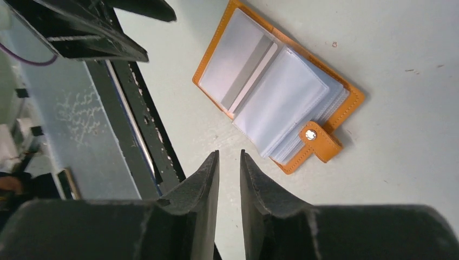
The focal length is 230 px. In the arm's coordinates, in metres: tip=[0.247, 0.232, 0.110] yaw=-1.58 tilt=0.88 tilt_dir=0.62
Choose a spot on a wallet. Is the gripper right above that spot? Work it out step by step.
Wallet: at (287, 99)
Where the gripper would land: (284, 131)
Error right in the picture ≈ 0.002 m
Error up in the picture ≈ 0.029 m
Picture right, in the arm's axes = (cos(yaw), sin(yaw)) = (cos(-1.58), sin(-1.58)) = (-0.009, -1.000)
Picture up, in the arm's axes = (-sin(yaw), cos(yaw)) = (1.000, -0.009)
Move = error right × picture right + error up × picture up = 0.002 × (-0.009, -1.000) + 0.029 × (1.000, -0.009) = (0.029, -0.002) m
Target = tip + move = (0.247, 0.232) + (0.029, -0.002) = (0.276, 0.230) m
Distance to move = √(0.029² + (-0.002)²) = 0.029 m
Lined up (within 0.02 m)? 0.029 ≥ 0.02, so no
